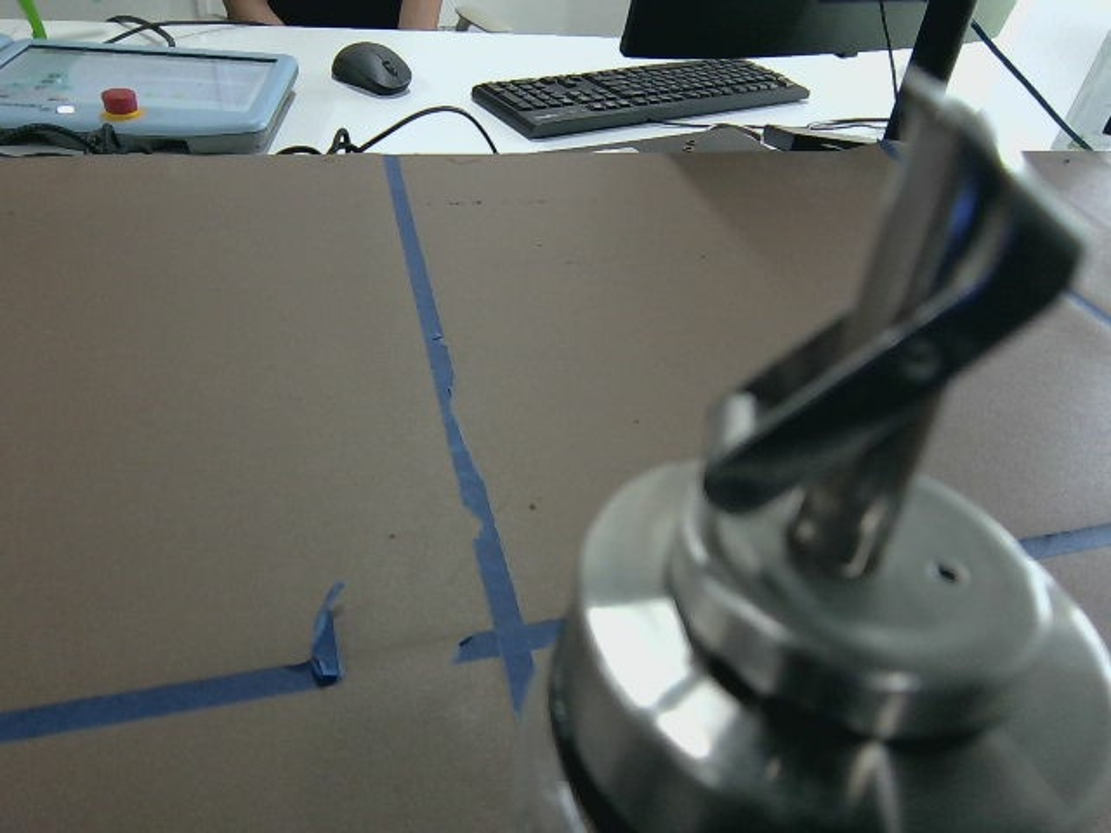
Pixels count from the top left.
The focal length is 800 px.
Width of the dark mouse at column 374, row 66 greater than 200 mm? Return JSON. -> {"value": false}
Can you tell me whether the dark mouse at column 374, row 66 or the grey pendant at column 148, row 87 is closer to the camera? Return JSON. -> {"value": "grey pendant"}
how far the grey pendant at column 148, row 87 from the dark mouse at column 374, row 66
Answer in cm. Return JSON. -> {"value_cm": 25.4}
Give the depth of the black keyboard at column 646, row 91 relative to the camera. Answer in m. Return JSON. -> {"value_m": 0.986}
